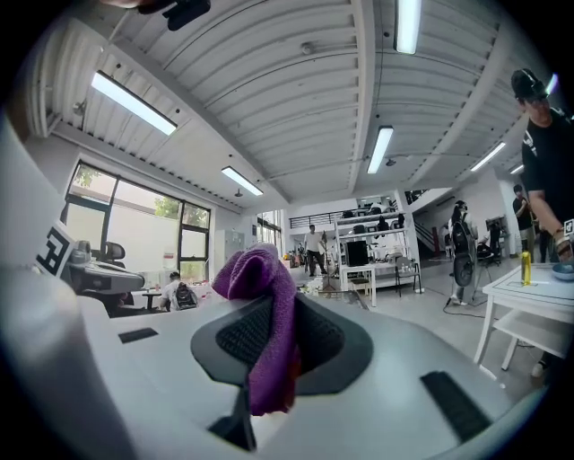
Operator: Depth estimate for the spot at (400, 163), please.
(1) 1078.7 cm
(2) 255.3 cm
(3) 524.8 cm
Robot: (2)
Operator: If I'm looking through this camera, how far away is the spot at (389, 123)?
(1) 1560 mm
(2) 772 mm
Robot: (1)
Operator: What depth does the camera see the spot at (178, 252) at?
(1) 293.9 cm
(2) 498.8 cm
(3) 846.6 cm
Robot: (1)
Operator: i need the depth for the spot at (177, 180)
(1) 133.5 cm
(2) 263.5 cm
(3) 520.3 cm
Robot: (2)
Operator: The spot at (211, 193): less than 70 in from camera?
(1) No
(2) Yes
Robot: (1)
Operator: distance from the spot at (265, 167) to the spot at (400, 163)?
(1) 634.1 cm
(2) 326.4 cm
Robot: (2)
